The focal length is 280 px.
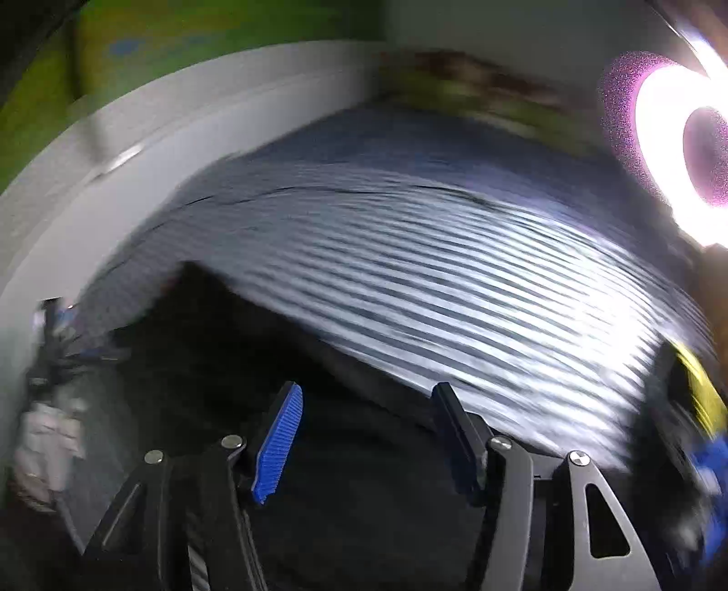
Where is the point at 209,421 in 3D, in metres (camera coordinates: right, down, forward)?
(-0.176, 0.131, 0.270)

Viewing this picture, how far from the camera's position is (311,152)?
26.32 inches

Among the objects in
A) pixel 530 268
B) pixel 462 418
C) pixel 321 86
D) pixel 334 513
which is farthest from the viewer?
pixel 321 86

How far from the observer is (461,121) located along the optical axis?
82.1 cm

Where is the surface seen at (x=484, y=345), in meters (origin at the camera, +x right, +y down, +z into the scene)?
(0.143, 0.044, 0.304)

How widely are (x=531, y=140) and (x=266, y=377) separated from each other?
1.085 meters

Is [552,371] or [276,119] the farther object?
[276,119]

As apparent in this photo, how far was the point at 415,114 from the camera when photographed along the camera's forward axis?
869mm

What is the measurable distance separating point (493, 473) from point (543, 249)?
17.87 inches

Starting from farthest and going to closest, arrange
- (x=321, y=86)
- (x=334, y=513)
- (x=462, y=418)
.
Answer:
(x=321, y=86), (x=334, y=513), (x=462, y=418)

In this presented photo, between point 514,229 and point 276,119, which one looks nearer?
point 514,229

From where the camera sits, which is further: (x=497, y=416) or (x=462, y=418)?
(x=497, y=416)

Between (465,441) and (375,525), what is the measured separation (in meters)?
0.200

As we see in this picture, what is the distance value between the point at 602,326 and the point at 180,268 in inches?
27.65

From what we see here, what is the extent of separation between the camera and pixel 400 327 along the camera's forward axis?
32.2 centimetres

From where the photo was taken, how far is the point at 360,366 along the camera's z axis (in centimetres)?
29.1

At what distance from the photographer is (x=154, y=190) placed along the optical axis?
19.33 inches

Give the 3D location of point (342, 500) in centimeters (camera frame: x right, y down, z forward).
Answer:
(-1.8, 17.5, 21.1)

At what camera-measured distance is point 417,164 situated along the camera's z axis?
1.921ft

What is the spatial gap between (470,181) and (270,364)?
53.2 cm

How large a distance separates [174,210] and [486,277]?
70.9 cm

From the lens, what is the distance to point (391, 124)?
2.578 feet

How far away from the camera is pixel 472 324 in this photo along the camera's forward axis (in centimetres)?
32.3
